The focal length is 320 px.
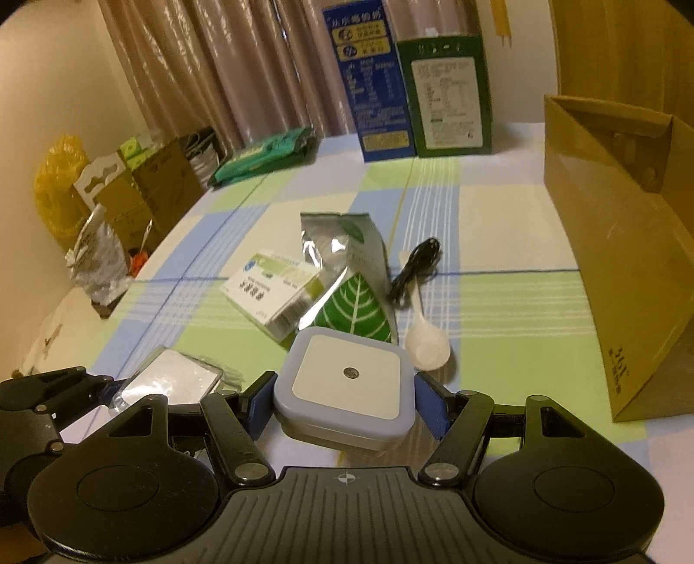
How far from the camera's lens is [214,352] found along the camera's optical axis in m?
0.306

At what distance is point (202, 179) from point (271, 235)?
1.206 m

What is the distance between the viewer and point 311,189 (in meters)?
0.499

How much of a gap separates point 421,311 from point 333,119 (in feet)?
4.498

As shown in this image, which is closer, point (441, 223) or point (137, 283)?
point (441, 223)

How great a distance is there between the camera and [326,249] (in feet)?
0.973

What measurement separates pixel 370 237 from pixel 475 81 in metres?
0.308

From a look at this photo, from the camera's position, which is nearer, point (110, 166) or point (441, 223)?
point (441, 223)

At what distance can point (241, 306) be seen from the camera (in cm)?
29.4

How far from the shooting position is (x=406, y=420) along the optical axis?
0.110m

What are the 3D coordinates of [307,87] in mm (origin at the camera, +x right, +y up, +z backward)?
(-169, 949, -1217)

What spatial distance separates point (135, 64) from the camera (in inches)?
46.20

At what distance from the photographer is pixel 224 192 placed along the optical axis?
0.598 m

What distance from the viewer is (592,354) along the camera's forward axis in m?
0.198

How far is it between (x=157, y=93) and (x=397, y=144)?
66.84 inches

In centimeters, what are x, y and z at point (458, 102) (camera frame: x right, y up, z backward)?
(16.9, 29.7, -40.0)

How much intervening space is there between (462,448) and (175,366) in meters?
0.189

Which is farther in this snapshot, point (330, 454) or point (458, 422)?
point (330, 454)

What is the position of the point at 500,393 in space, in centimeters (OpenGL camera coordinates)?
(11.0, -6.6, -20.6)

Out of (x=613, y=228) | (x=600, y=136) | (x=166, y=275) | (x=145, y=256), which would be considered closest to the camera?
(x=613, y=228)

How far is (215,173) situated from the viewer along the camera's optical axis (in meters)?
0.604

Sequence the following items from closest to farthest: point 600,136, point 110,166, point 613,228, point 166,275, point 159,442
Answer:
point 159,442 → point 613,228 → point 600,136 → point 166,275 → point 110,166

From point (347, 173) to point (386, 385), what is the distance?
457mm
